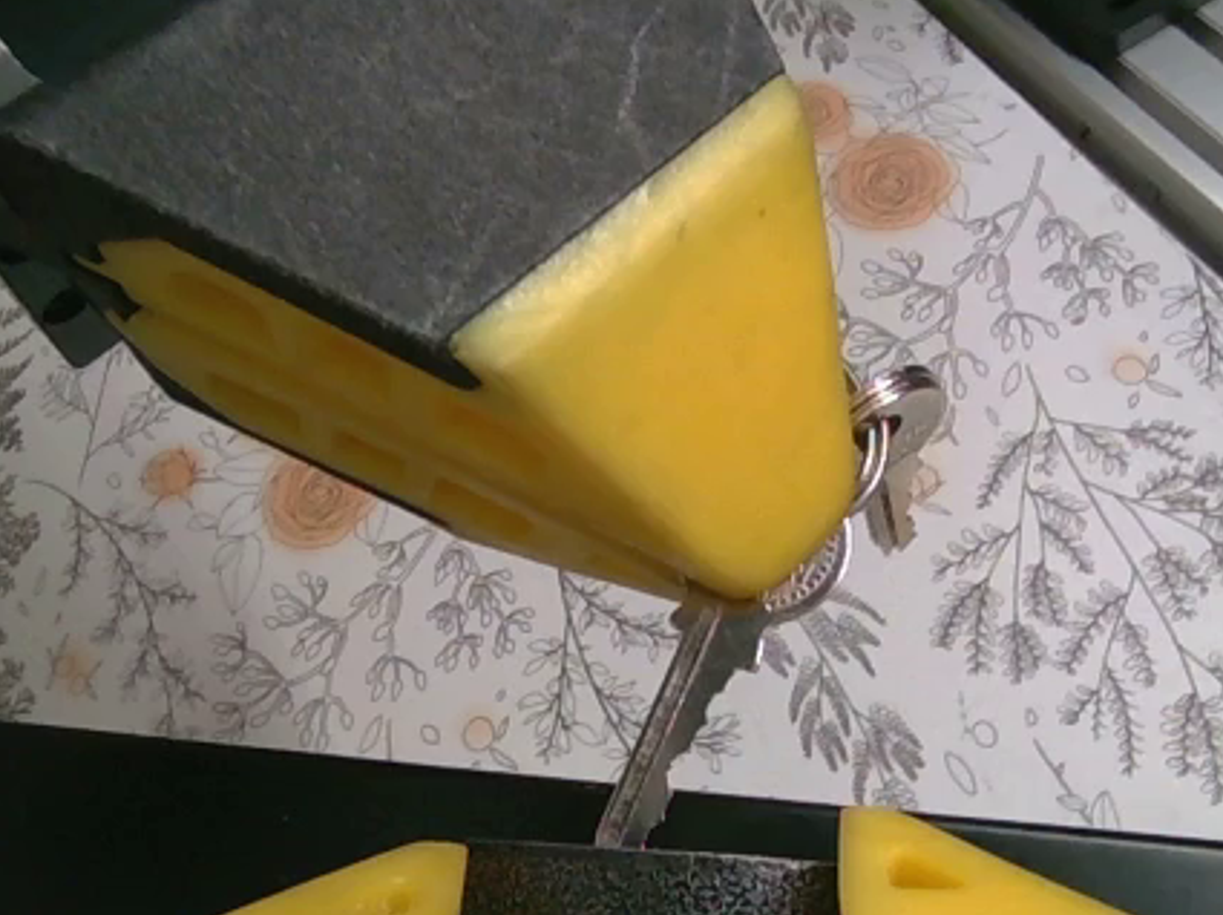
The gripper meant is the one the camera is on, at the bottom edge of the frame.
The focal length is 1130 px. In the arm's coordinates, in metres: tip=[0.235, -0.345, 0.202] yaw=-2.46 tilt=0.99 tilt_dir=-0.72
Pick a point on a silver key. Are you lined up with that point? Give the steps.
Silver key: pixel (717, 631)
Where the gripper would land if it went straight down: (638, 883)
Error right in the image ≈ 0.008 m
Error up in the image ≈ 0.021 m
Image right, in the arm's axes = (cos(yaw), sin(yaw)) = (cos(-2.46), sin(-2.46)) = (-0.777, -0.630)
Image up, in the arm's axes = (-sin(yaw), cos(yaw)) = (0.630, -0.777)
Move = error right × image right + error up × image up = 0.008 × (-0.777, -0.630) + 0.021 × (0.630, -0.777) = (0.007, -0.021) m
Target = tip + move = (0.235, -0.345) + (0.007, -0.021) = (0.242, -0.366) m
Length of the move = √(0.007² + (-0.021)²) = 0.022 m
Lined up (within 0.02 m)? 0.022 ≥ 0.02, so no
